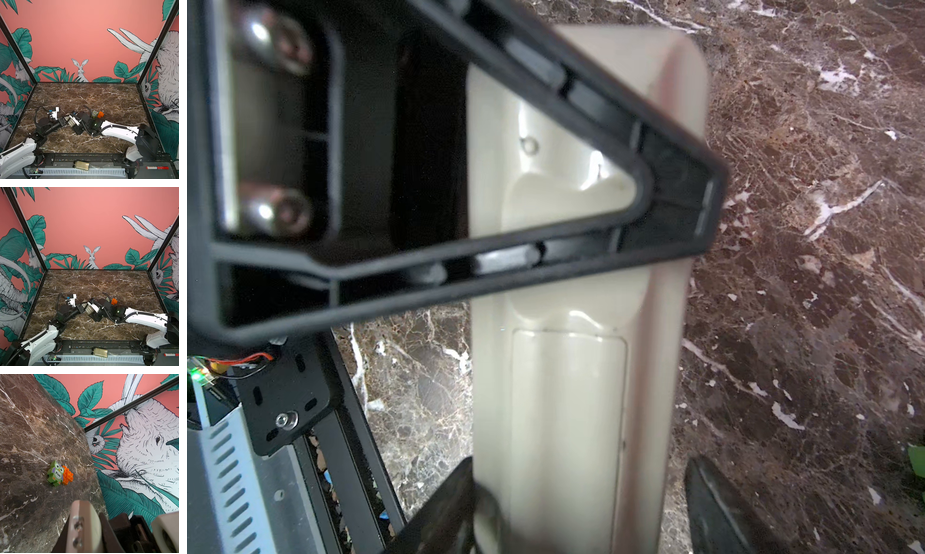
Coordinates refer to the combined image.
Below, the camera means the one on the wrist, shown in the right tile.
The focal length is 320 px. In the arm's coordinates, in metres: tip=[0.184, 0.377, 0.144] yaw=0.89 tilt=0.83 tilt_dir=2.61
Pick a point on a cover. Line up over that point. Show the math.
Cover: pixel (569, 429)
Going straight down, the gripper lands at: (578, 473)
Offset right in the image ≈ 0.004 m
Offset up in the image ≈ 0.013 m
Image right, in the arm's axes = (cos(yaw), sin(yaw)) = (cos(0.89), sin(0.89)) = (0.629, 0.777)
Image up, in the arm's axes = (-sin(yaw), cos(yaw)) = (-0.777, 0.629)
Move = offset right * image right + offset up * image up = 0.004 * (0.629, 0.777) + 0.013 * (-0.777, 0.629) = (-0.008, 0.011) m
New position = tip + move = (0.184, 0.377) + (-0.008, 0.011) = (0.176, 0.388) m
Length of the move = sqrt((-0.008)^2 + 0.011^2) = 0.014 m
Already lined up (within 0.02 m)? 0.014 < 0.02, so yes
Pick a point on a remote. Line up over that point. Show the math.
Remote: pixel (575, 313)
Going straight down, the gripper lands at: (578, 473)
Offset right in the image ≈ 0.006 m
Offset up in the image ≈ 0.033 m
Image right, in the arm's axes = (cos(yaw), sin(yaw)) = (cos(0.89), sin(0.89)) = (0.629, 0.777)
Image up, in the arm's axes = (-sin(yaw), cos(yaw)) = (-0.777, 0.629)
Move = offset right * image right + offset up * image up = 0.006 * (0.629, 0.777) + 0.033 * (-0.777, 0.629) = (-0.022, 0.025) m
New position = tip + move = (0.184, 0.377) + (-0.022, 0.025) = (0.162, 0.402) m
Length of the move = sqrt((-0.022)^2 + 0.025^2) = 0.033 m
Already lined up (within 0.02 m)? 0.033 >= 0.02, so no
